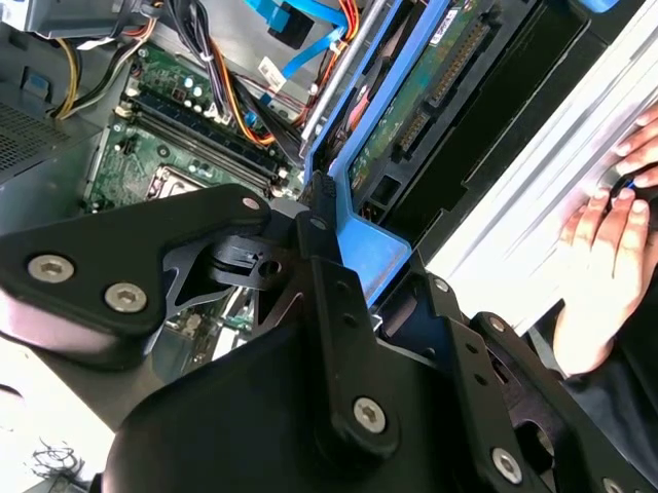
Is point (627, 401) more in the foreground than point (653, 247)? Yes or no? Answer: No
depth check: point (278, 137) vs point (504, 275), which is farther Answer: Point (504, 275)
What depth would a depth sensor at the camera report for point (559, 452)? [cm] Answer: 9.0 centimetres
